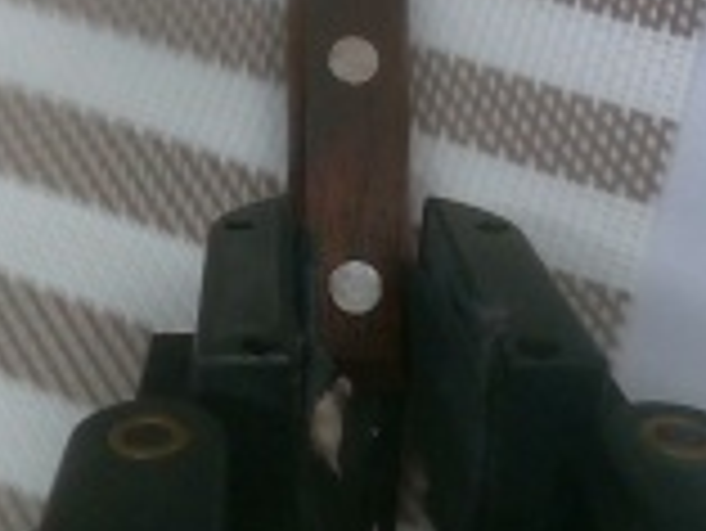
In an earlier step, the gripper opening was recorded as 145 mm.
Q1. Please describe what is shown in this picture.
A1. The picture shows a brown wooden handle with round, light-coloured rivets positioned between the dark jaws of a gripper, above a woven surface.

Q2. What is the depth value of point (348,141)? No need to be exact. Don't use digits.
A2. four inches

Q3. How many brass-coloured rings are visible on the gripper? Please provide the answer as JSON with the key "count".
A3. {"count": 2}

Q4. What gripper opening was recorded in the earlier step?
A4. 145 mm.

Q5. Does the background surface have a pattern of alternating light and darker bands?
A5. Yes, the background surface has alternating light and darker bands.

